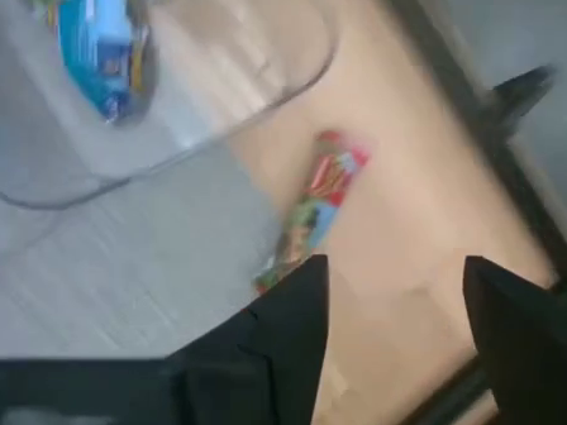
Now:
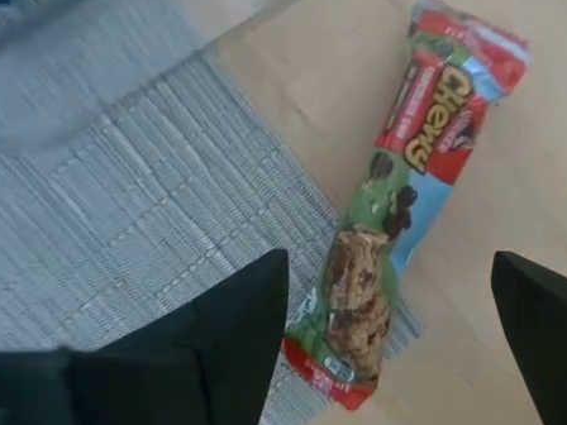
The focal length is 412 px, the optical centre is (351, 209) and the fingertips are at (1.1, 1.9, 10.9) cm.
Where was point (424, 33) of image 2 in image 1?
[323, 142]
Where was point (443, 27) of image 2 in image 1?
[331, 140]
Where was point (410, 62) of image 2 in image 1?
[317, 154]
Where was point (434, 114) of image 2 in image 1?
[329, 177]
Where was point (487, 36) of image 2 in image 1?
[354, 144]
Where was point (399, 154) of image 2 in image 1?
[313, 194]
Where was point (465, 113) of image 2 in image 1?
[342, 176]
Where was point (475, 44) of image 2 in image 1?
[348, 148]
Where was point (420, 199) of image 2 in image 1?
[322, 213]
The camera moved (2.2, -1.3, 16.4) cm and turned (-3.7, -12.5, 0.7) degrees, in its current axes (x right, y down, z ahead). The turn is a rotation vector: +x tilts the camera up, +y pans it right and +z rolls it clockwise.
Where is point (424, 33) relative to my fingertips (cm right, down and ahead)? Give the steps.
In image 1: (323, 142)
Lens distortion: small
Corrected for the turn = (323, 142) rotated by (3.7, 12.5, -0.7) degrees = (413, 113)
Shift in y = 113 - 33 = 80 px
Pixels from centre = 113 - 209 = -96 px
Depth = (focal length · move down - pixels from centre · move ahead) / shift = (412 · (-1.3) - (-96) · 16.4) / 80 = (-535.6 - (-1574.4)) / 80 = 1038.8 / 80 = 13.0 cm
Right of the camera = (x - centre x) · depth / focal length = (424 - 351) · 13.0 / 412 = 2.3 cm
Down from the camera = (y - centre y) · depth / focal length = (33 - 209) · 13.0 / 412 = -5.6 cm
From the fingertips = (right, down, depth) - fingertips = (2.3, -5.6, 13.0) - (1.1, 1.9, 10.9) = (1.2, -7.5, 2.1) cm
Is that point where the fingertips would close? no
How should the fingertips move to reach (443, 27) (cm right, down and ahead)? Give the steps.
In image 1: (331, 140)
Lens distortion: small
Corrected for the turn = (331, 140) rotated by (3.7, 12.5, -0.7) degrees = (421, 111)
Shift in y = 111 - 27 = 84 px
Pixels from centre = 111 - 209 = -98 px
Depth = (focal length · move down - pixels from centre · move ahead) / shift = (412 · (-1.3) - (-98) · 16.4) / 84 = (-535.6 - (-1607.2)) / 84 = 1071.6 / 84 = 12.8 cm
Right of the camera = (x - centre x) · depth / focal length = (443 - 351) · 12.8 / 412 = 2.9 cm
Down from the camera = (y - centre y) · depth / focal length = (27 - 209) · 12.8 / 412 = -5.7 cm
From the fingertips = (right, down, depth) - fingertips = (2.9, -5.7, 12.8) - (1.1, 1.9, 10.9) = (1.8, -7.6, 1.9) cm
Is that point where the fingertips would close? no
